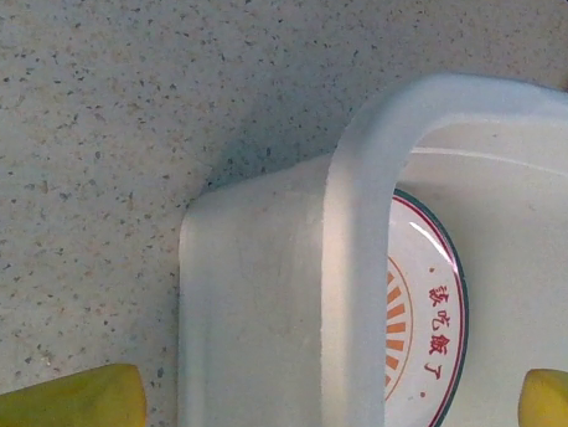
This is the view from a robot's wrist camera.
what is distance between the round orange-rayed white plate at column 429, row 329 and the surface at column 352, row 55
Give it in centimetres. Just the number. 19.6
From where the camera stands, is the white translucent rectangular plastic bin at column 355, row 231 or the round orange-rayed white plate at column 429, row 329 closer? white translucent rectangular plastic bin
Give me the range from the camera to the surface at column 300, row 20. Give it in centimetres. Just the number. 31.4
